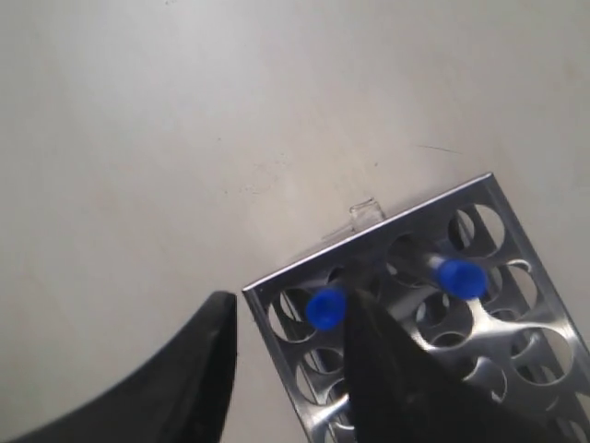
point <442, 61> depth: 26.4 cm
point <379, 53> → point <57, 72> length: 20.0 cm
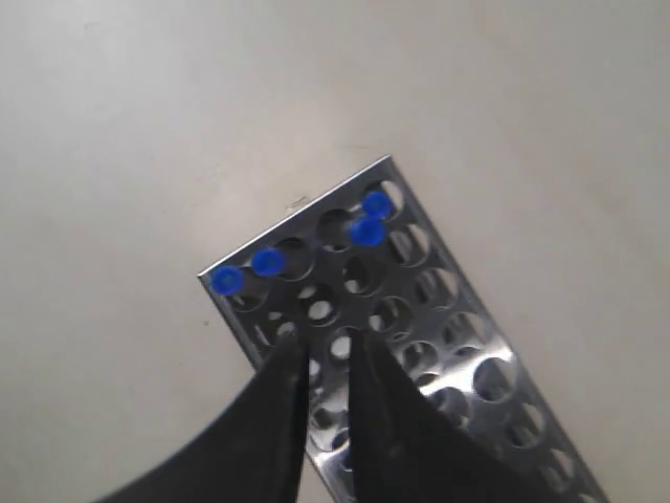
point <143, 247> depth: 32.1 cm
point <461, 369> → point <369, 349> length: 16.2 cm
